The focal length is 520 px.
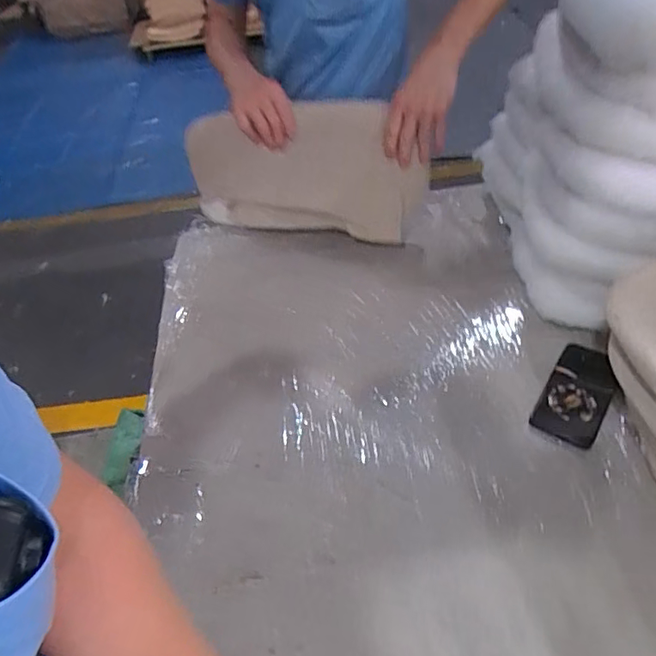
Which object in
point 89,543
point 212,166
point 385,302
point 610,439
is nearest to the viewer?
point 89,543

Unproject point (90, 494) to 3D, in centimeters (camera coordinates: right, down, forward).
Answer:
(-16.7, 11.7, 36.5)

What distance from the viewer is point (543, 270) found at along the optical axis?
32.00 inches

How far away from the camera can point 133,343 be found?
201.9cm

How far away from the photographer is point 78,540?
1.159ft

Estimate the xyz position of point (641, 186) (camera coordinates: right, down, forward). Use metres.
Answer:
(0.375, -0.169, 0.621)

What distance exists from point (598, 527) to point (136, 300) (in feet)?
6.291

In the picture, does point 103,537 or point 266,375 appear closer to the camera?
point 103,537

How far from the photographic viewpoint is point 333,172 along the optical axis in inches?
35.99

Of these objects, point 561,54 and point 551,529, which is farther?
point 561,54

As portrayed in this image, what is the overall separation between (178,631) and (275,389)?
41.4 cm

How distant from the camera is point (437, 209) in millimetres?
1070

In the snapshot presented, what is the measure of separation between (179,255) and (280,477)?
559 millimetres

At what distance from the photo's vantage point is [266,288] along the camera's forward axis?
958 millimetres

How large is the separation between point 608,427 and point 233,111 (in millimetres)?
736

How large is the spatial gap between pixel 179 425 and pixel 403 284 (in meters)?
0.445

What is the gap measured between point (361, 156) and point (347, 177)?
0.046 metres

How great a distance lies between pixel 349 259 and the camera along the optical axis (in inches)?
38.75

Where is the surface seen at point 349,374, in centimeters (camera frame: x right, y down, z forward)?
(3.3, 7.0, 77.5)

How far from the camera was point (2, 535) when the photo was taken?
0.225 m

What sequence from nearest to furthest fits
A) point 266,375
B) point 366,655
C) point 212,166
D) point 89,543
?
point 89,543
point 366,655
point 266,375
point 212,166

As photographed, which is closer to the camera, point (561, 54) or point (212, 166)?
point (561, 54)

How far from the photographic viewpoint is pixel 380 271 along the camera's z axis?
3.141ft
